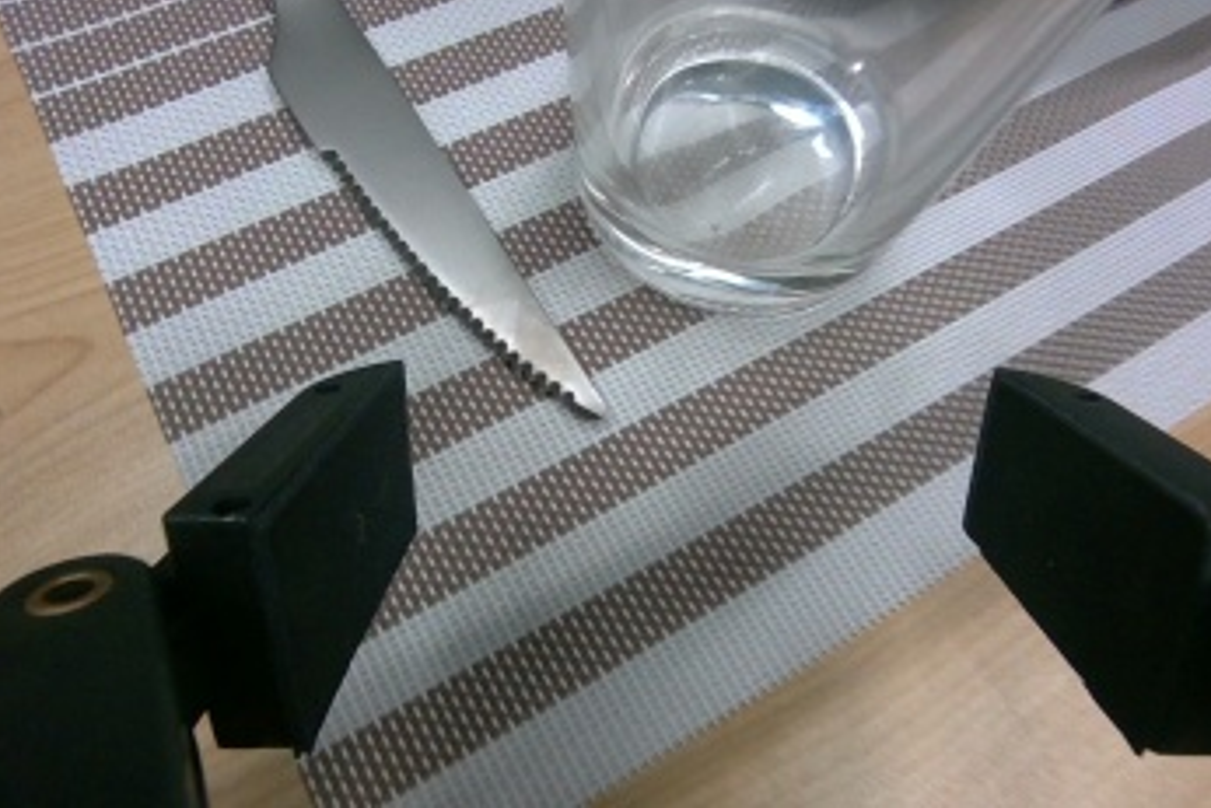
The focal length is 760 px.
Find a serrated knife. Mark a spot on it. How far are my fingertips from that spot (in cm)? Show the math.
Where the fingertips would meet: at (692, 432), depth ≈ 11.2 cm
Serrated knife: at (425, 187), depth ≈ 14.6 cm
Ahead = object depth - fingertip depth = 14.6 - 11.2 = 3.4 cm
Right of the fingertips ≈ -4.8 cm
Down from the fingertips ≈ -4.5 cm
Straight-line distance = √(ahead² + right² + down²) = √(3.4² + (-4.8)² + (-4.5)²) = 7.4 cm
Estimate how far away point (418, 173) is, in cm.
14.7
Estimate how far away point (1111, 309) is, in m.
0.149
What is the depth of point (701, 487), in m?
0.132
